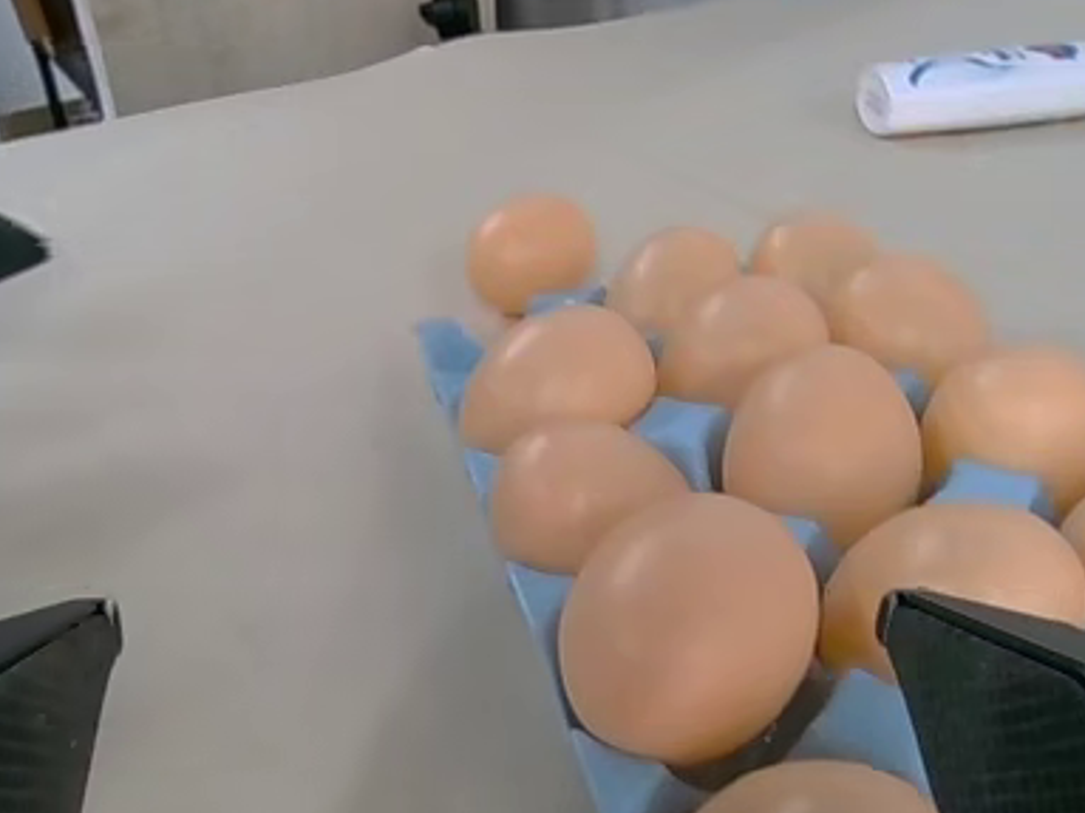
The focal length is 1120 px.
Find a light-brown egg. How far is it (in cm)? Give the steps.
Position in the image: (825, 451)
Opposite edges: (743, 398), (919, 482)
Size in the image = sqrt((919 - 743)**2 + (482 - 398)**2) = 195 px
Physical size ~ 4.1 cm
Distance from the camera = focal length * physical size / size in the image = 1120 * 4.1 / 195 = 23.5 cm
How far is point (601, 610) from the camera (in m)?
0.188
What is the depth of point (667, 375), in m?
0.278
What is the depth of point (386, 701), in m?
0.244
